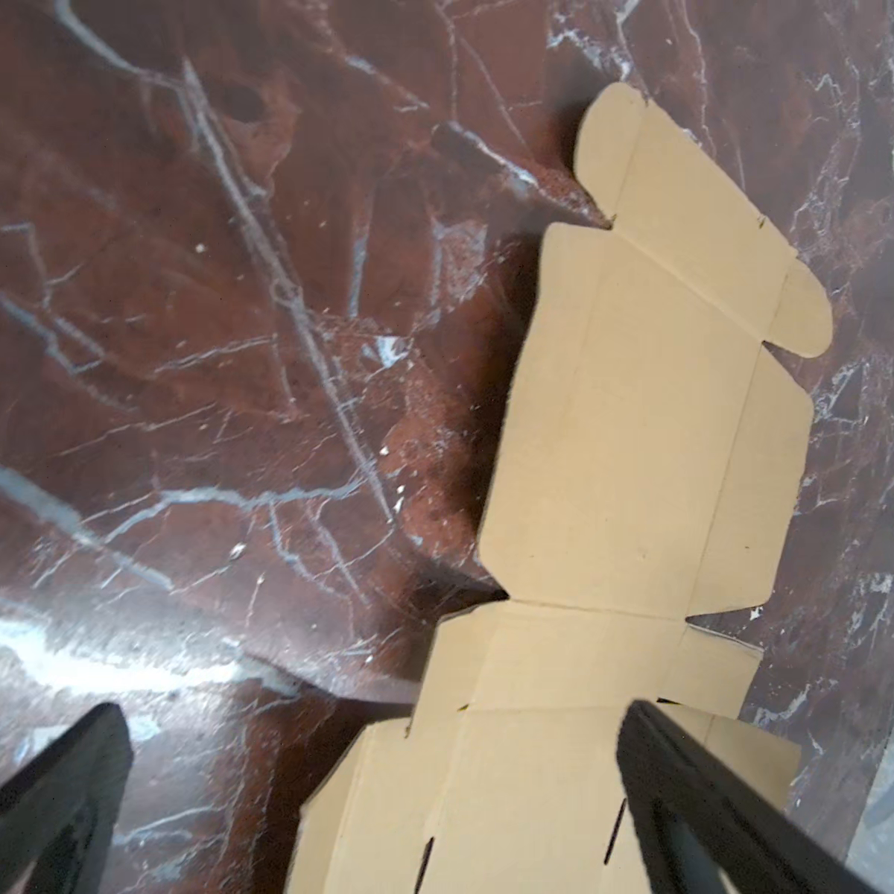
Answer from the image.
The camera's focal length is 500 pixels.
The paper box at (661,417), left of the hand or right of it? right
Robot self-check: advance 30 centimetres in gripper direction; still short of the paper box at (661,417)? no
